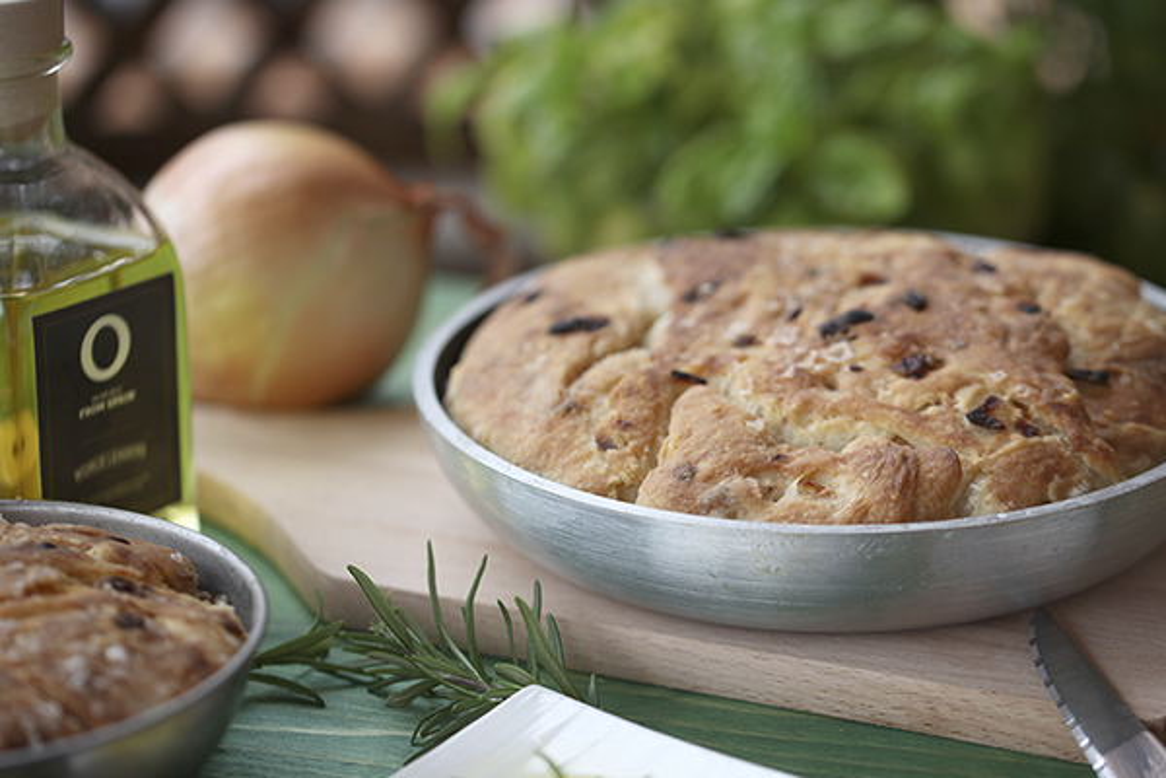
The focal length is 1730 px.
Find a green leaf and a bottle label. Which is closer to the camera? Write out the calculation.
Green leaf: pixel (857, 179), depth ≈ 65.5 cm
Bottle label: pixel (111, 399), depth ≈ 47.1 cm
Depths: 47.1 < 65.5
Closer: bottle label
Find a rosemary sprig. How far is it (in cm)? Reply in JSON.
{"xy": [430, 660], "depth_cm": 43.5}
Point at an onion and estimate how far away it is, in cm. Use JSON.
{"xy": [290, 261], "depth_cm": 58.4}
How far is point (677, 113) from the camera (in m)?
0.708
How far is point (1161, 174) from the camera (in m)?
0.823
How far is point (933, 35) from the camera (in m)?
0.680
